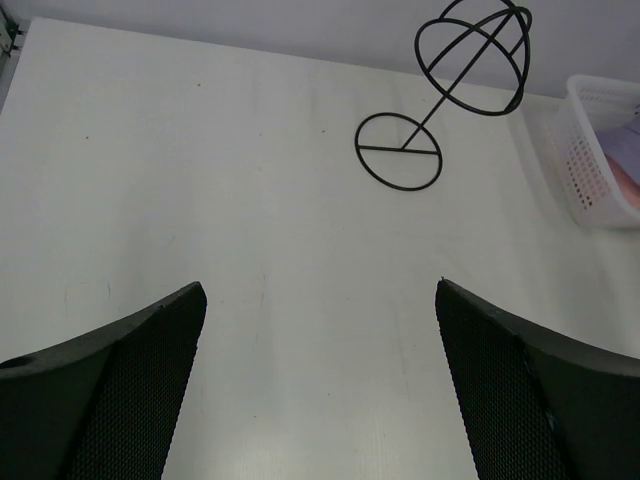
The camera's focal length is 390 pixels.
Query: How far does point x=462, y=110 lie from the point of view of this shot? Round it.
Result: 67 centimeters
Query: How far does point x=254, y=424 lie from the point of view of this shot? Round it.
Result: 40 centimeters
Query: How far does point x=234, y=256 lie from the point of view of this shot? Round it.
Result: 46 centimeters
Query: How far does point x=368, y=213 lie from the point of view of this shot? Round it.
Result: 54 centimeters
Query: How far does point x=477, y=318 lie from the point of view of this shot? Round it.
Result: 11 centimeters
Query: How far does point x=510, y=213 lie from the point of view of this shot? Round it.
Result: 60 centimeters
